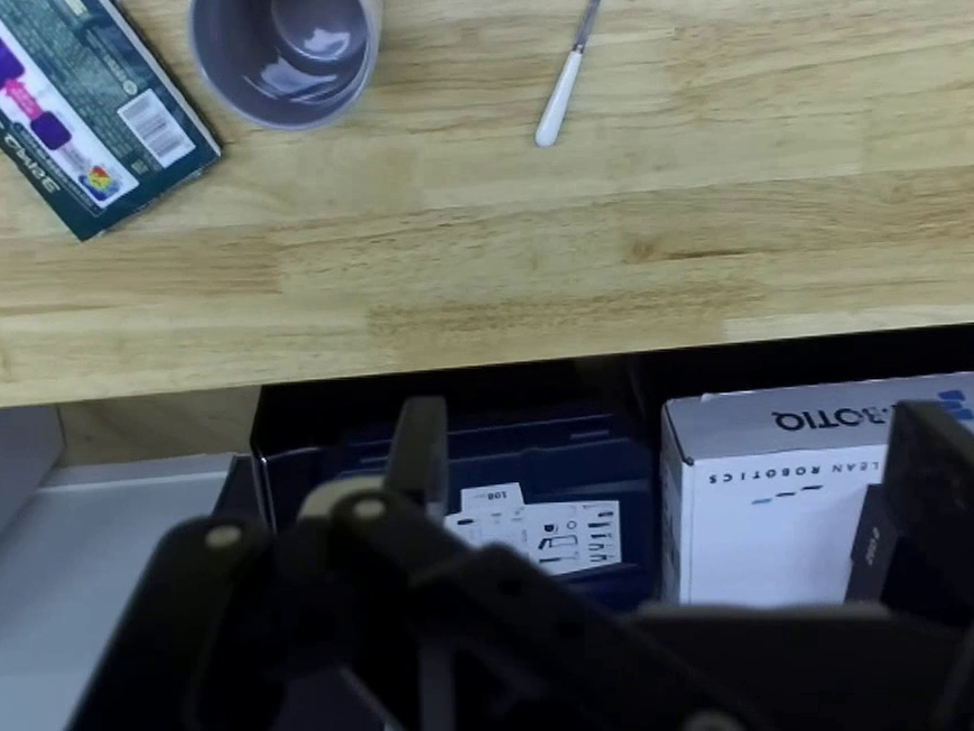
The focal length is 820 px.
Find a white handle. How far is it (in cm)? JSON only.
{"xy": [550, 121], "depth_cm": 51.5}
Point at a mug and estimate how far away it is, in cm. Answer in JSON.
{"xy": [286, 6], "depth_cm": 47.6}
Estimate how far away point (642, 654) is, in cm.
7.9
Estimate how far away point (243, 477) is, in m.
1.357
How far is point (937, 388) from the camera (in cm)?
88.3
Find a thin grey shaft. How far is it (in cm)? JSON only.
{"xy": [590, 15], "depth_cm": 49.2}
